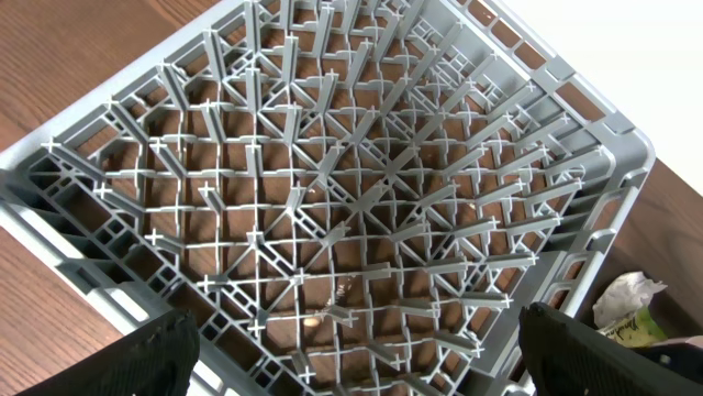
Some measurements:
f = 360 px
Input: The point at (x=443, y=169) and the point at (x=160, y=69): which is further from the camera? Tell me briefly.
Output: It's the point at (x=443, y=169).
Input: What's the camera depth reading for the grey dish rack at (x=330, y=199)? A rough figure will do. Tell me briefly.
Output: Around 41cm.
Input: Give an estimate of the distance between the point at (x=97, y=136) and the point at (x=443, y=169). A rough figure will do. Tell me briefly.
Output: My estimate is 39cm.
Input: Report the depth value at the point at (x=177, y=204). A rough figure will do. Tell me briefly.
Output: The depth is 37cm.
